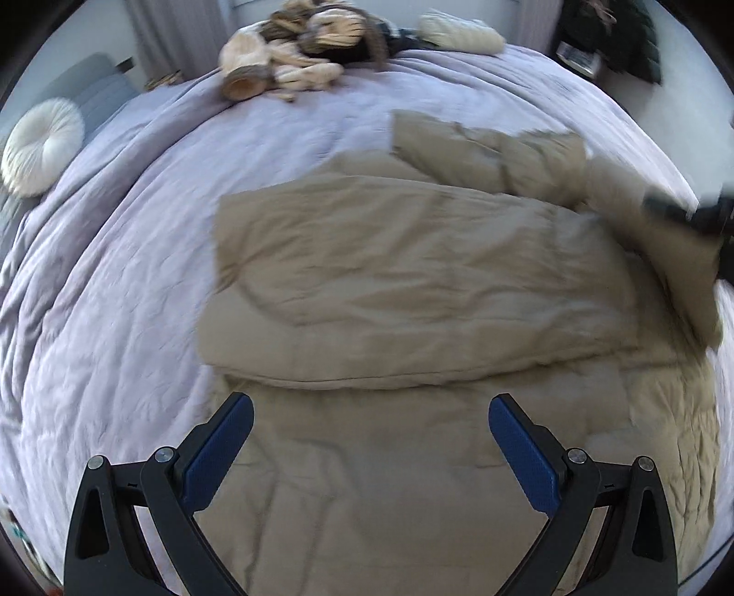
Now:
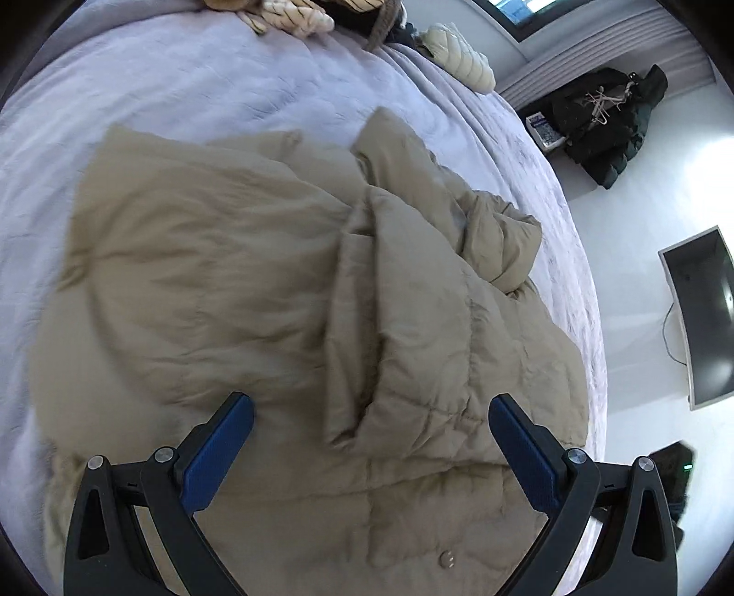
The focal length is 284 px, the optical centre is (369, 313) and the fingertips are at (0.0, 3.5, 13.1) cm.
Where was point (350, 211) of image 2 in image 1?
[386, 180]
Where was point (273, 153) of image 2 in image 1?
[328, 170]
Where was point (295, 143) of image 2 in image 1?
[342, 160]
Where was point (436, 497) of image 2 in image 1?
[537, 391]
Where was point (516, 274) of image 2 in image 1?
[570, 179]
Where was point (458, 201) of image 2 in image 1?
[491, 146]
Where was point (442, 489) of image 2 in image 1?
[544, 384]
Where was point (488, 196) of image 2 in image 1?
[523, 132]
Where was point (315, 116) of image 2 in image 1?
[360, 139]
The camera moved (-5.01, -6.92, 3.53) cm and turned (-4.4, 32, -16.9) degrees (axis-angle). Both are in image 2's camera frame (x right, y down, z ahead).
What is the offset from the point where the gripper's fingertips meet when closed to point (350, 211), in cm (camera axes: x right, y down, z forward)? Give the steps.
Same point in image 1: (386, 180)
Lens distortion: too large to triangulate
Depth ≈ 14.1 cm
Right of the camera ≈ -1.0 cm
Down from the camera ≈ -5.3 cm
Offset = (right, down, depth) - fingertips = (-1.0, -5.3, 14.1) - (0.0, 3.5, 13.1) = (-1.0, -8.8, 1.0) cm
Would closing now pinch that exact spot? no
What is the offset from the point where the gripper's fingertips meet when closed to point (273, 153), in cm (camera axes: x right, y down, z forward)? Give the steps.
Same point in image 1: (328, 170)
Lens distortion: large, but it mostly cancels out here
With the camera's turn undone = (328, 170) rotated by (4.4, -32, 16.9) degrees = (193, 67)
Disparity in y = 67 - 153 = -86 px
Pixels from centre = 67 - 313 = -246 px
Depth = (focal length · move down - pixels from centre · move ahead) / disparity = (284 · (-6.92) - (-246) · 3.53) / (-86) = (-1965.28 - (-868.38)) / (-86) = -1096.9 / (-86) = 12.8 cm
Right of the camera ≈ -5.2 cm
Down from the camera ≈ -8.5 cm
Offset = (right, down, depth) - fingertips = (-5.2, -8.5, 12.8) - (0.0, 3.5, 13.1) = (-5.2, -12.0, -0.3) cm
Would closing now pinch that exact spot? no
